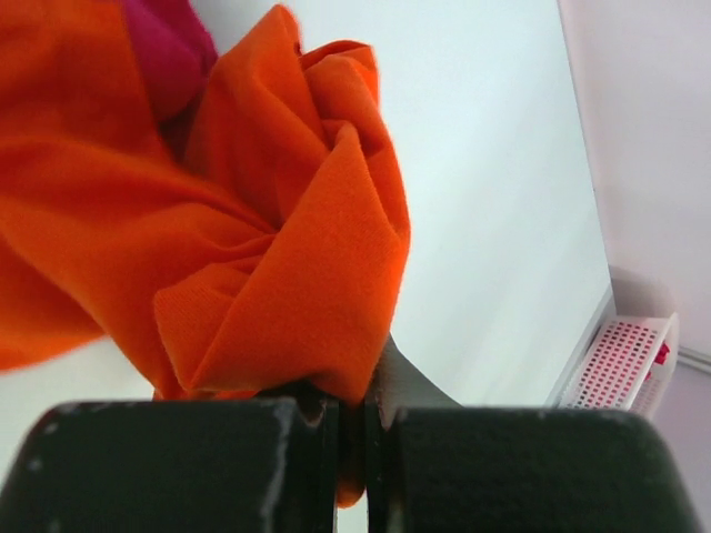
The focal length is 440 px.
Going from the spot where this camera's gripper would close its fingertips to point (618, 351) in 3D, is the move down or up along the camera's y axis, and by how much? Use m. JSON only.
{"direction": "down", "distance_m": 0.129}

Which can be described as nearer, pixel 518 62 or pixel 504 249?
pixel 518 62

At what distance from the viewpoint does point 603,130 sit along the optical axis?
0.546 meters

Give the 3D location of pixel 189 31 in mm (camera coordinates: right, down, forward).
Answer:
(-76, -106, 195)

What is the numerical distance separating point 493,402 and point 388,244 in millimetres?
530

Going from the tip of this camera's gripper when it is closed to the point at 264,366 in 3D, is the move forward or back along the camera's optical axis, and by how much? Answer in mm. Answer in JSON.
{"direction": "back", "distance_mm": 51}

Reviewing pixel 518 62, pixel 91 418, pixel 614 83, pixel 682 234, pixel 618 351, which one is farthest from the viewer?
pixel 618 351

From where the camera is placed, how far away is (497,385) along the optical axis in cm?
57.0

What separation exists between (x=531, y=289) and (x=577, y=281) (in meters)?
0.156

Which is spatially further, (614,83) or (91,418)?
(614,83)

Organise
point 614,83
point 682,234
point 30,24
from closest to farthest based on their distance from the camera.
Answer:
point 30,24, point 614,83, point 682,234

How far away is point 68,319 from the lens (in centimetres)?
18.1

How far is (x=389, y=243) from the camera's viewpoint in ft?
0.367

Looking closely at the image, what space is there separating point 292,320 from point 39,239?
0.376 feet

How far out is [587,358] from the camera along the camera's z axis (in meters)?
0.781

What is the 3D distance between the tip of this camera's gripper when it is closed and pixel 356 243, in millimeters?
47

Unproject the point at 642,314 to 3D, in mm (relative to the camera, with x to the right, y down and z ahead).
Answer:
(533, 90, 810)

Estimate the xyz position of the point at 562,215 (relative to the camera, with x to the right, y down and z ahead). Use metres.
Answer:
(0.267, -0.067, 0.568)

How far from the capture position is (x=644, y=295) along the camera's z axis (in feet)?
2.582

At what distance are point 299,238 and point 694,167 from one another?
1.939ft

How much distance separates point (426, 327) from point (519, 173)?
0.644 ft

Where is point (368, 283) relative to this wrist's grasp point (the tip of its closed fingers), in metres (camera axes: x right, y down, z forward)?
(0.004, -0.014, -0.045)

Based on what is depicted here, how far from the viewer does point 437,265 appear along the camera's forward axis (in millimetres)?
411

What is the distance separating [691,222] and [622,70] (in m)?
0.254

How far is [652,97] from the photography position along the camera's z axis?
47.4 centimetres

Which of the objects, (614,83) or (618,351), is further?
(618,351)

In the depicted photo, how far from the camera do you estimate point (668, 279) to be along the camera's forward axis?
714 mm
